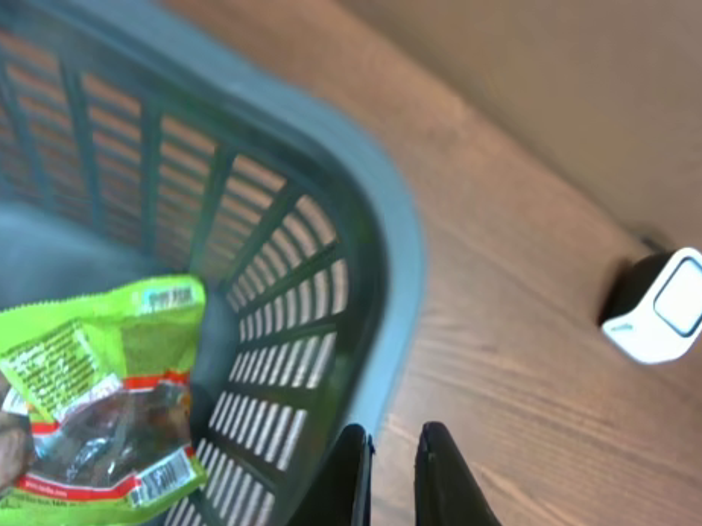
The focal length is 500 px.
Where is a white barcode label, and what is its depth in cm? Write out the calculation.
Location: (169, 473)
Endpoints: (131, 497), (188, 463)
Size in the image = sqrt((188 - 131)^2 + (497 - 463)^2) = 66 px
Actual size: about 4.1 cm
Depth = focal length * actual size / size in the image = 500 * 4.1 / 66 = 31.1 cm
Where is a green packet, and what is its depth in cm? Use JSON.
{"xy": [91, 354], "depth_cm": 34.3}
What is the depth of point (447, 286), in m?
0.543
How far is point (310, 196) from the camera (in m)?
0.228
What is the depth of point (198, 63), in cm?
18.2
